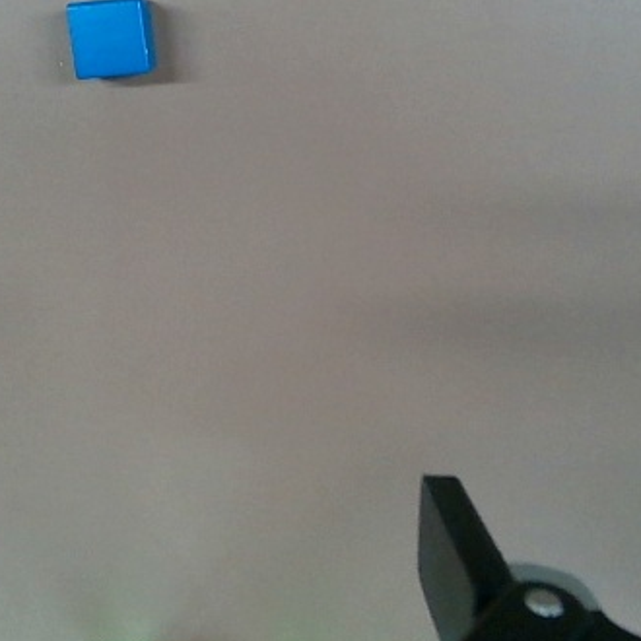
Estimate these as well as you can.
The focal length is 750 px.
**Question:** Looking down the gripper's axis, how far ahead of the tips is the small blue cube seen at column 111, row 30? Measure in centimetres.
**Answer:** 35.0

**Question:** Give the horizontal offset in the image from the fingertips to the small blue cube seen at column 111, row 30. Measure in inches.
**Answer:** 3.2 left

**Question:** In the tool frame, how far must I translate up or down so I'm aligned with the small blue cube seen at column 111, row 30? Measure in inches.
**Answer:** 5.7 up

